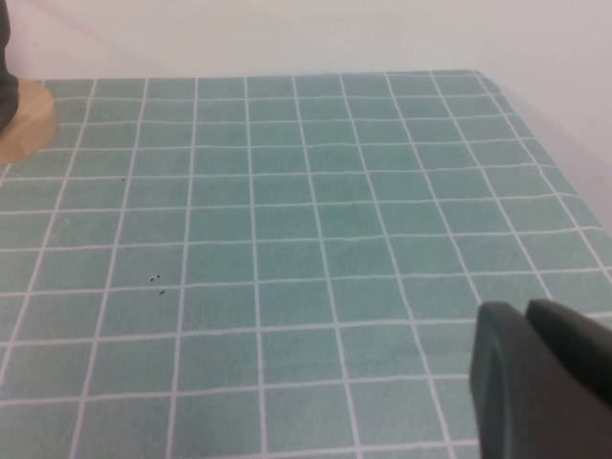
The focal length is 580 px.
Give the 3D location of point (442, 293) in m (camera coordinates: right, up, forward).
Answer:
(0.107, -0.043, 0.432)

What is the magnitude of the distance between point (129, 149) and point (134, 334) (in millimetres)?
235

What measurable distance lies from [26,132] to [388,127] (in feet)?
1.180

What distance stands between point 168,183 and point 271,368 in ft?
0.733

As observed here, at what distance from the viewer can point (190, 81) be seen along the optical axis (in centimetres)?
68.1

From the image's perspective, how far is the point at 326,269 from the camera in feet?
1.457

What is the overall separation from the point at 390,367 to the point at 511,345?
301mm

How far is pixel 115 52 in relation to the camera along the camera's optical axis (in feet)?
2.131

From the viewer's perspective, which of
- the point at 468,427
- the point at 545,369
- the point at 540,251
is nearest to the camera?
the point at 545,369

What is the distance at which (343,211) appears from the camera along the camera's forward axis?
50.3cm

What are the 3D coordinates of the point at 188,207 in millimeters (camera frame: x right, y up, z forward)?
(-93, 24, 492)

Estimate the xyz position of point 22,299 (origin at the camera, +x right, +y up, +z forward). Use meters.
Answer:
(-0.189, -0.044, 0.399)

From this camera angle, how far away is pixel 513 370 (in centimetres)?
7.0

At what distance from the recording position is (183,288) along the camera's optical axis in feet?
1.370

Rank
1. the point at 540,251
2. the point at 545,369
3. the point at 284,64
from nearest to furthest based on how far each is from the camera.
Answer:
the point at 545,369
the point at 540,251
the point at 284,64

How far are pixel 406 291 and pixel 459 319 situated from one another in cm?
4.3

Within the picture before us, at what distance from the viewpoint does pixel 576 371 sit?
0.072 m

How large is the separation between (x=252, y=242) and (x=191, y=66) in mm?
302

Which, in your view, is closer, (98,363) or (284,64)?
(98,363)

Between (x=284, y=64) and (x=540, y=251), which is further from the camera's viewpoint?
(x=284, y=64)

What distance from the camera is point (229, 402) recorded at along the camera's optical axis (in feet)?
1.137

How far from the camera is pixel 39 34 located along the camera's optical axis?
62.9 centimetres

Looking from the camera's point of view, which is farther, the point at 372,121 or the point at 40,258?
the point at 372,121
